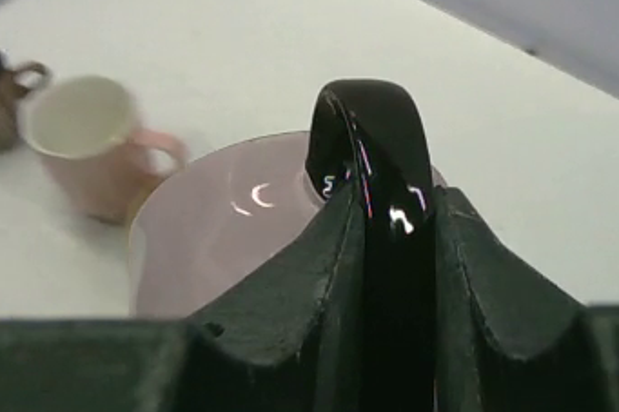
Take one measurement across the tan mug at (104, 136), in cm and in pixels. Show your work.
Physical size ≈ 8.2 cm
Opposite edges: (56, 182), (137, 106)
Apparent size = sqrt((137 - 56)^2 + (182 - 106)^2) = 111 px
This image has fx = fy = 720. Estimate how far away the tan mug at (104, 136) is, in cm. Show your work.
Distance = focal length * physical size / apparent size = 720 * 8.2 / 111 = 53.2 cm
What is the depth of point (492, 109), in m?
0.715
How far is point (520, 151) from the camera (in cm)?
68.5
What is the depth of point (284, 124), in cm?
68.5
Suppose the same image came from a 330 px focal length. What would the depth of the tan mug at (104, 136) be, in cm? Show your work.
Distance = focal length * physical size / apparent size = 330 * 8.2 / 111 = 24.4 cm
